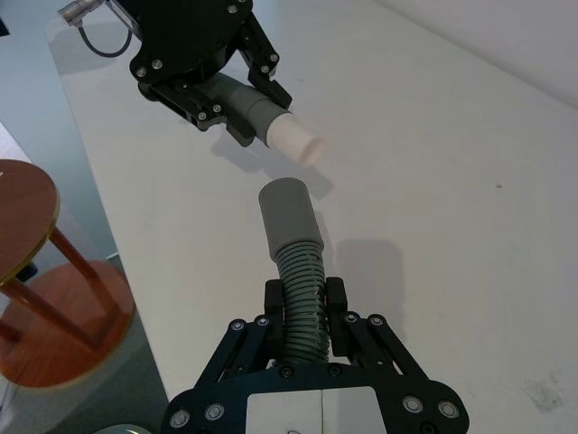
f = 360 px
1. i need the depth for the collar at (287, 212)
About 17.5cm from the camera.
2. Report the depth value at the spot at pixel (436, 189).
Looks like 32.7cm.
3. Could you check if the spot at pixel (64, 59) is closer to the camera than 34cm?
no
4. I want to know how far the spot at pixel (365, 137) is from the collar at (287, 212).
Roughly 23.6cm in a straight line.
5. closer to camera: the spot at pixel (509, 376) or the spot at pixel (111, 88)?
The spot at pixel (509, 376) is closest.
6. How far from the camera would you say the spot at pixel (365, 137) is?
38.1cm from the camera.
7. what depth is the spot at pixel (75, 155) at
Approximately 136.9cm.
